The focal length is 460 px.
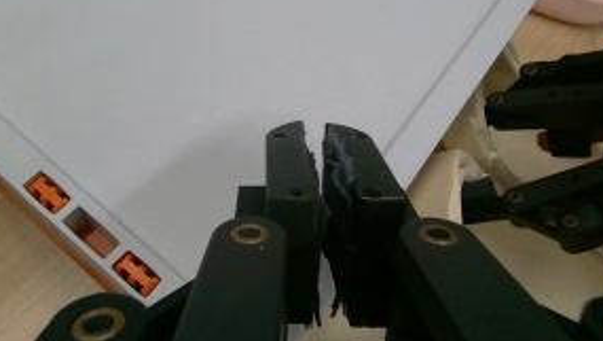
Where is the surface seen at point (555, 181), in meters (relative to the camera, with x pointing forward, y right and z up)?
(0.197, 0.105, -0.004)

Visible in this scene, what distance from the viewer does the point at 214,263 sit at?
6.4cm

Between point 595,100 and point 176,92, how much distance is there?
18.7 cm

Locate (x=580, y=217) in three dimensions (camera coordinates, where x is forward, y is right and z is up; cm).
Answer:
(18.7, 10.9, -1.8)

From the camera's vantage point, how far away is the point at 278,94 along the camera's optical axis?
122 millimetres

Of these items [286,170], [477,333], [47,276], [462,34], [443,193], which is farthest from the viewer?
[47,276]

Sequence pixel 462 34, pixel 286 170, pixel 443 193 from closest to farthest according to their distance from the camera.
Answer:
pixel 286 170 < pixel 462 34 < pixel 443 193

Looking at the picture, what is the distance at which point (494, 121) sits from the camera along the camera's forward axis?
0.239m

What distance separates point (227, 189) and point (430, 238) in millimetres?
53

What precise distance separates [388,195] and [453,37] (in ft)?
0.275

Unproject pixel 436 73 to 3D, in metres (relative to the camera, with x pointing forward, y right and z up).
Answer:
(0.135, 0.039, 0.028)

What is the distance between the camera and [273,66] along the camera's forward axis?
0.410 feet

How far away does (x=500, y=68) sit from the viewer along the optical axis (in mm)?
236

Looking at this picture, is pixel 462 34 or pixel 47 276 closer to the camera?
pixel 462 34

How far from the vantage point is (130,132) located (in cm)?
10.8

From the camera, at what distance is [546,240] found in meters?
0.304

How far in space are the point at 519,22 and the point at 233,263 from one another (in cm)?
12.8

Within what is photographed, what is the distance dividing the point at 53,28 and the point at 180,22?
1.29 inches

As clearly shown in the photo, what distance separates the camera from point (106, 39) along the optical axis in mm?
116

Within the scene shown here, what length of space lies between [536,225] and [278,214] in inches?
6.31

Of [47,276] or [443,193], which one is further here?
[47,276]

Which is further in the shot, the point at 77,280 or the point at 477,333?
the point at 77,280

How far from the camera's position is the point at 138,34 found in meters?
0.119
